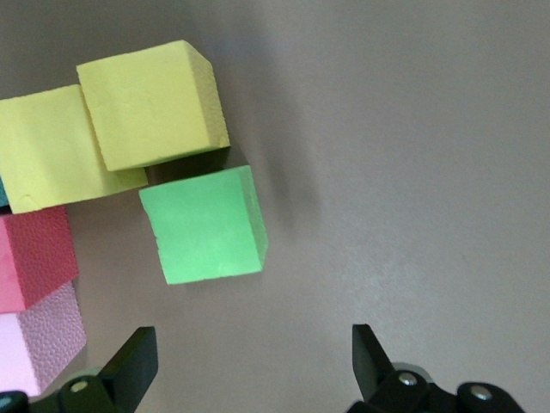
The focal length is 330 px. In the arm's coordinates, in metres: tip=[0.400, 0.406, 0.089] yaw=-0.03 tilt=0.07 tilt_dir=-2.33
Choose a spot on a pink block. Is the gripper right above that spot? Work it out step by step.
Pink block: pixel (43, 337)
Spot straight below the gripper: (267, 264)
Offset right in the picture ≈ -0.150 m
Offset up in the picture ≈ -0.037 m
Picture right, in the arm's axes = (cos(yaw), sin(yaw)) = (cos(-0.03), sin(-0.03)) = (1.000, -0.030)
Picture up, in the arm's axes = (-sin(yaw), cos(yaw)) = (0.030, 1.000)
Move = offset right · picture right + offset up · picture up = -0.150 · (1.000, -0.030) + (-0.037) · (0.030, 1.000) = (-0.151, -0.033) m
Target = tip + move = (0.400, 0.406) + (-0.151, -0.033) = (0.249, 0.373) m
Length of the move = √((-0.151)² + (-0.033)²) = 0.155 m
Lined up (within 0.02 m)? 0.155 ≥ 0.02, so no
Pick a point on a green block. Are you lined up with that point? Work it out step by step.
Green block: pixel (207, 223)
Spot straight below the gripper: (267, 264)
Offset right in the picture ≈ -0.030 m
Offset up in the picture ≈ 0.045 m
Picture right, in the arm's axes = (cos(yaw), sin(yaw)) = (cos(-0.03), sin(-0.03)) = (1.000, -0.030)
Picture up, in the arm's axes = (-sin(yaw), cos(yaw)) = (0.030, 1.000)
Move = offset right · picture right + offset up · picture up = -0.030 · (1.000, -0.030) + 0.045 · (0.030, 1.000) = (-0.029, 0.046) m
Target = tip + move = (0.400, 0.406) + (-0.029, 0.046) = (0.371, 0.452) m
Length of the move = √((-0.029)² + 0.046²) = 0.054 m
Lined up (within 0.02 m)? 0.054 ≥ 0.02, so no
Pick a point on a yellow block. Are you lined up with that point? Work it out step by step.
Yellow block: pixel (151, 98)
Spot straight below the gripper: (267, 264)
Offset right in the picture ≈ -0.058 m
Offset up in the picture ≈ 0.115 m
Picture right, in the arm's axes = (cos(yaw), sin(yaw)) = (cos(-0.03), sin(-0.03)) = (1.000, -0.030)
Picture up, in the arm's axes = (-sin(yaw), cos(yaw)) = (0.030, 1.000)
Move = offset right · picture right + offset up · picture up = -0.058 · (1.000, -0.030) + 0.115 · (0.030, 1.000) = (-0.055, 0.117) m
Target = tip + move = (0.400, 0.406) + (-0.055, 0.117) = (0.345, 0.523) m
Length of the move = √((-0.055)² + 0.117²) = 0.129 m
Lined up (within 0.02 m)? 0.129 ≥ 0.02, so no
